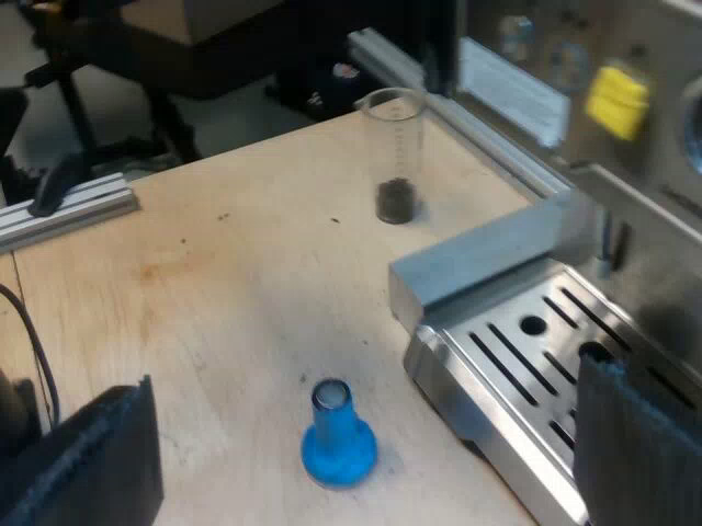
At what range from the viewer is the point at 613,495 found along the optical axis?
94mm

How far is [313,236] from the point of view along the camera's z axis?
1.999ft

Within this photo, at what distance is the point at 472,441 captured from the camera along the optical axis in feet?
1.481

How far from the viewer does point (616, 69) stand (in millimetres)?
232

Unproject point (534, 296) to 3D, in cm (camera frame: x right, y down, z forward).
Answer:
(12.1, 1.5, 46.7)

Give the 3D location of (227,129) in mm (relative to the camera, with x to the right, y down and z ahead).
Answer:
(-404, -442, 2041)

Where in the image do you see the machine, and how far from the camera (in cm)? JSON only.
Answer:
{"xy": [647, 218], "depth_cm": 24.8}

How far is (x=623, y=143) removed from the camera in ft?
0.797

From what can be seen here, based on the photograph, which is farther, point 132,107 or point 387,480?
point 132,107

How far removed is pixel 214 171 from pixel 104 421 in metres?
0.627

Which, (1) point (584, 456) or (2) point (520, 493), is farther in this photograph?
(2) point (520, 493)

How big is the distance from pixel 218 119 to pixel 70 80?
502mm

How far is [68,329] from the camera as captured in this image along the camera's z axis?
1.777ft

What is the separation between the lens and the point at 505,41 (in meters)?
0.281

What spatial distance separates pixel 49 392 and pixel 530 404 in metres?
0.344

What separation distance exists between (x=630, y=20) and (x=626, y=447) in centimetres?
17.5

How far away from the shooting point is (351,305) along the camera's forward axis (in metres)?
0.547

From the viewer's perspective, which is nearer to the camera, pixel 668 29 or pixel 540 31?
pixel 668 29
